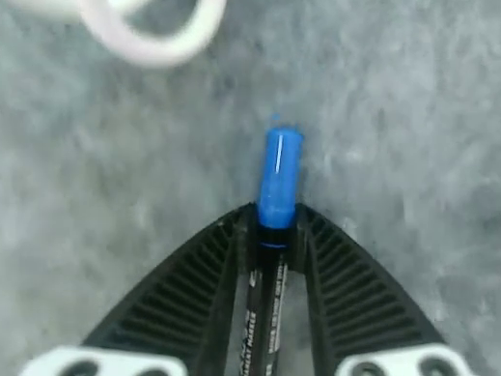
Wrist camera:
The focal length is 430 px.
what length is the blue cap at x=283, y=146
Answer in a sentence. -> From one end to the other, the blue cap at x=283, y=146 is roughly 2.7 centimetres.
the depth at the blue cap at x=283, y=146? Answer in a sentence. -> The range from the camera to the blue cap at x=283, y=146 is 11.9 centimetres.
